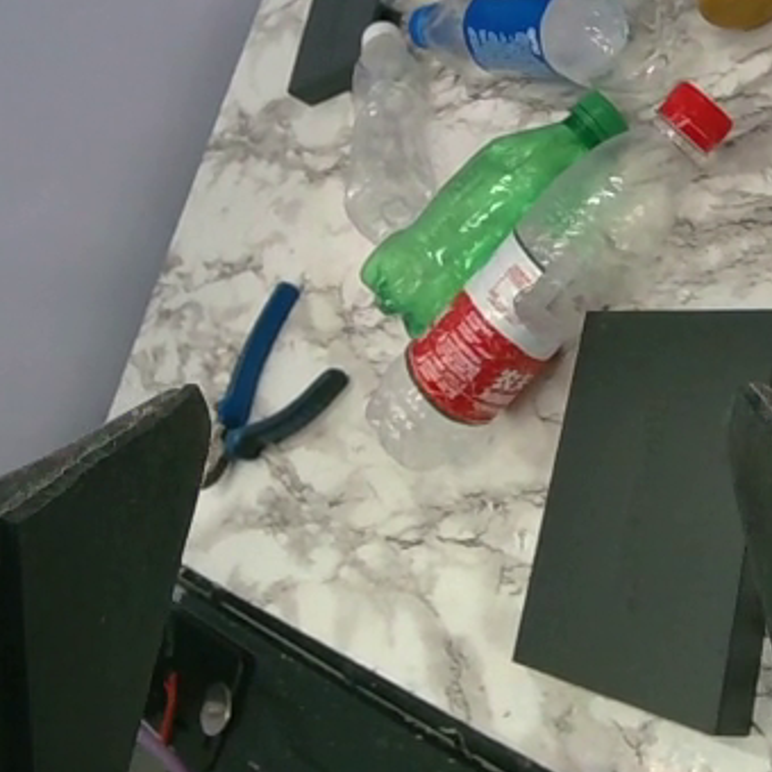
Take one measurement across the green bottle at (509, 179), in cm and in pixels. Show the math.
Real size ~ 15.8 cm
Edges: (381, 308), (596, 93)
Apparent size = sqrt((596 - 381)**2 + (308 - 93)**2) = 304 px
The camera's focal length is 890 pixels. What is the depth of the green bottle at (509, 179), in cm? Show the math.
Distance = focal length * real size / apparent size = 890 * 15.8 / 304 = 46.3 cm
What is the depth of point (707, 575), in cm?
33.2
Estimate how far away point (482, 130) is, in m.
0.56
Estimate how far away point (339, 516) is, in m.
0.53
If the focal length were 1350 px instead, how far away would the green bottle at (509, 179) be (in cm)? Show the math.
Distance = focal length * real size / apparent size = 1350 * 15.8 / 304 = 70.2 cm
